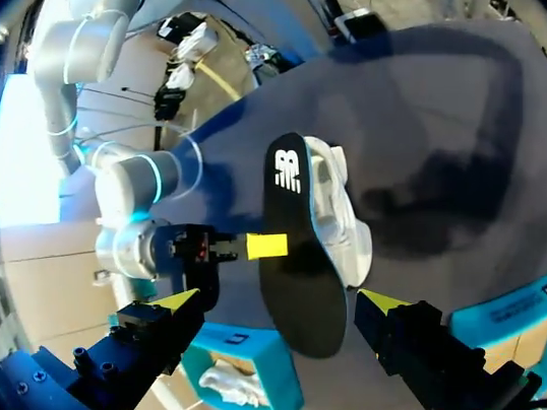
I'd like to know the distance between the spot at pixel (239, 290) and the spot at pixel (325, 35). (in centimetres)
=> Approximately 100.4 centimetres.
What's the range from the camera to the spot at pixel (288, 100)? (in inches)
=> It's 18.9 inches away.
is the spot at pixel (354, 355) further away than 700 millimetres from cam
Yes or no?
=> No
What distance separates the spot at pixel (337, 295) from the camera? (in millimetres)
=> The camera is 185 millimetres from the spot at pixel (337, 295).
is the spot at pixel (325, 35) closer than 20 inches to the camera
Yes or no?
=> No
